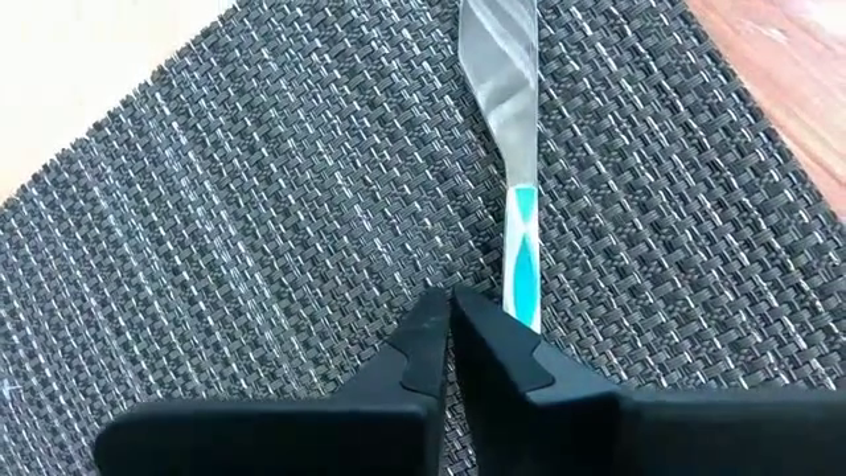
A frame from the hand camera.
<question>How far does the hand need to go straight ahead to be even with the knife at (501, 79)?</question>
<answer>1.4 centimetres</answer>
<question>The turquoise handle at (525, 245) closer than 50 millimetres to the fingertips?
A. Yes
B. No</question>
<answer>A. Yes</answer>
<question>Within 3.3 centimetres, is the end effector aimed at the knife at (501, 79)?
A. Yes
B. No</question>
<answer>B. No</answer>
